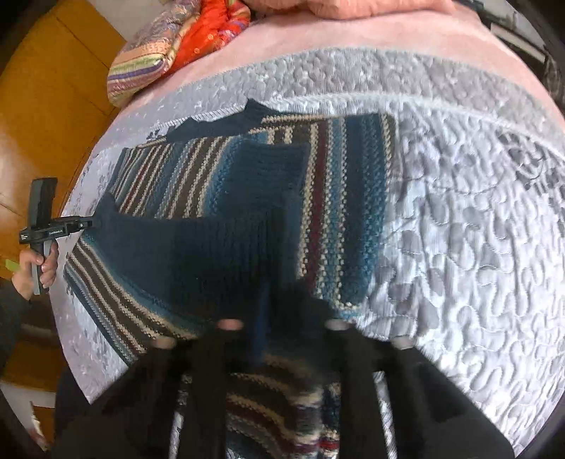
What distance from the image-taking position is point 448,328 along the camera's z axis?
11.2 centimetres

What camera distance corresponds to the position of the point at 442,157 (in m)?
0.15

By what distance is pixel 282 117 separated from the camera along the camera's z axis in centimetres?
22.8

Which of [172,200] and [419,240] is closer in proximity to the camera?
[419,240]

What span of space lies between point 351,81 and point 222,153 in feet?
0.63

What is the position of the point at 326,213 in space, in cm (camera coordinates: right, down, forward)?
(3.4, -1.5, 17.0)

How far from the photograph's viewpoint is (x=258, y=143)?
217 millimetres

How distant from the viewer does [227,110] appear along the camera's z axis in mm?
287

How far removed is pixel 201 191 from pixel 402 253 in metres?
0.20

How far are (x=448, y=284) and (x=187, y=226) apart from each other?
23.9cm

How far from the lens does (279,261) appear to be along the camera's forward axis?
167 mm

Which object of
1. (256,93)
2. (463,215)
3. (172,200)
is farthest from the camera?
(256,93)

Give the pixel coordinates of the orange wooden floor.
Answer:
[42,106]

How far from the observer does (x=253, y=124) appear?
237mm

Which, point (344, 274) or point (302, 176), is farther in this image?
point (302, 176)

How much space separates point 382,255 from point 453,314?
76 mm

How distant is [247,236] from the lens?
0.18 metres

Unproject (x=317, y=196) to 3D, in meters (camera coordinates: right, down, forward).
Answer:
(0.029, -0.029, 0.177)
